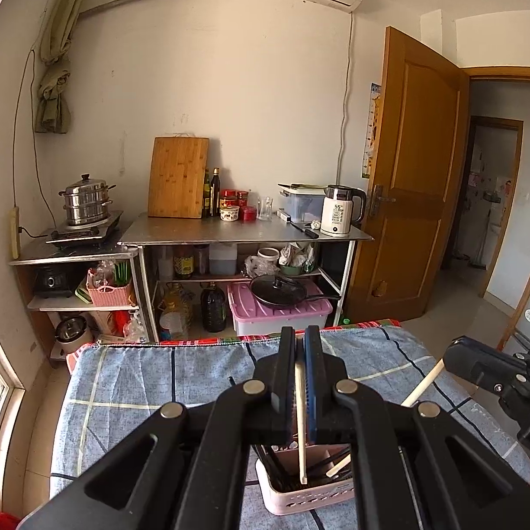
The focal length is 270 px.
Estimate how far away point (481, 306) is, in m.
2.254
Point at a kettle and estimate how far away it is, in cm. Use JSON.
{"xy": [336, 216], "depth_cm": 122.1}
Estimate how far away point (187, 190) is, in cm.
126.9
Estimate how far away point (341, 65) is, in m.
1.301
